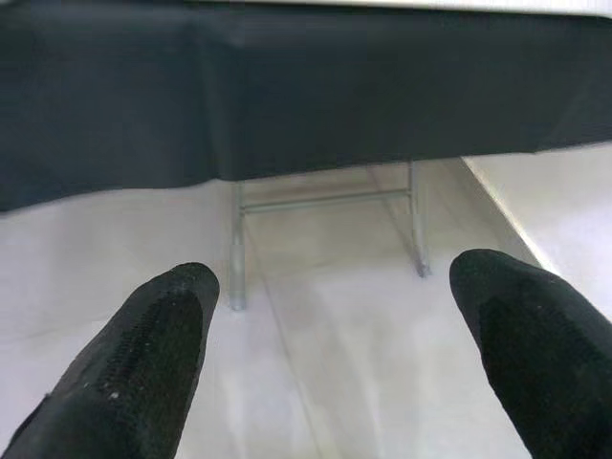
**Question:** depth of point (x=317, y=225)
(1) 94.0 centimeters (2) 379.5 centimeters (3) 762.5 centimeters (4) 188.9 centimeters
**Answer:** (1)

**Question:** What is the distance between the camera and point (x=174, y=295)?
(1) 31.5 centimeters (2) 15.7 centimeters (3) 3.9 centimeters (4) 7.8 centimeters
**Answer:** (4)

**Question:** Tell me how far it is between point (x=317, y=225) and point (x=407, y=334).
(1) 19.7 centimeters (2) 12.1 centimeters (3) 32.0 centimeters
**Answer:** (3)

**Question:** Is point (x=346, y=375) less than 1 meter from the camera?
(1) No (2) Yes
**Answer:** (2)

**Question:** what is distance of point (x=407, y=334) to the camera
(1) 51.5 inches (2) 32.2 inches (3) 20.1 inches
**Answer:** (2)

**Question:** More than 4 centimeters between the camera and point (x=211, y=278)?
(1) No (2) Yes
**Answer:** (2)

